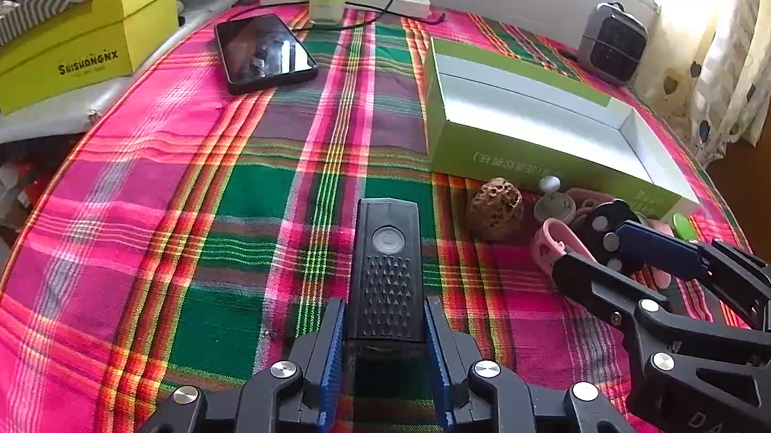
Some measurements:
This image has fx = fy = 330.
Could you work out the distance between the black remote seen at (387, 293) and the black phone seen at (260, 51)? (in m)
Answer: about 0.244 meters
How wide do my fingers need to spread to hold the black remote? (in m)
Answer: about 0.026 meters
How far is the plaid cloth seen at (190, 240) from the green box seen at (502, 116)? (in m)
Answer: about 0.238 meters
